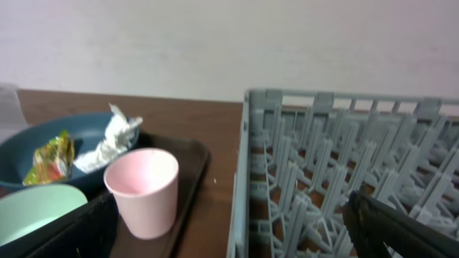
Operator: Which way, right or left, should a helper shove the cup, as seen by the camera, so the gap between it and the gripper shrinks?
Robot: right
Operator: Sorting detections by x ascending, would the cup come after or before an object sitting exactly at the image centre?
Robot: before
